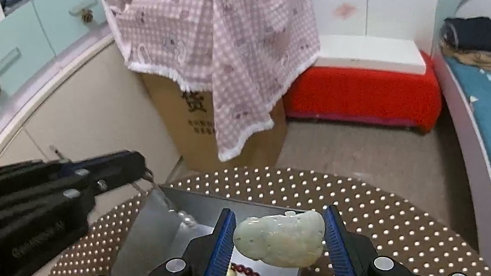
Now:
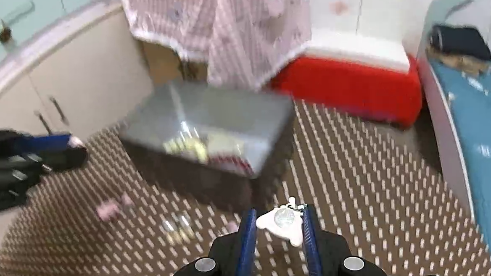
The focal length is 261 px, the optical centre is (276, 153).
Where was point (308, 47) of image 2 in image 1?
[317, 57]
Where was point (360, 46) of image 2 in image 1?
[372, 50]
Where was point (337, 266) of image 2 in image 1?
on the gripper
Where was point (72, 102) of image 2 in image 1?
[75, 148]
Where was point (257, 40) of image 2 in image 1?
[263, 60]
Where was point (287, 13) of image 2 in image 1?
[291, 25]
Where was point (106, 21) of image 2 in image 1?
[100, 56]
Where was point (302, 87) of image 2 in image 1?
[315, 99]
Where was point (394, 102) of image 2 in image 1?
[412, 107]
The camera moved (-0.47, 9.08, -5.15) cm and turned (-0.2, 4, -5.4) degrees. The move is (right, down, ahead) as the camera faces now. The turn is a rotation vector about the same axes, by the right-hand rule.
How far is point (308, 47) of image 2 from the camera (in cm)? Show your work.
Same point in image 1: (317, 57)
Lens distortion: too large to triangulate
Estimated depth ≈ 120.7 cm
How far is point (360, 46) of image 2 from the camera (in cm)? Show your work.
Same point in image 1: (372, 50)
Lens distortion: too large to triangulate
Estimated depth ≈ 122.0 cm
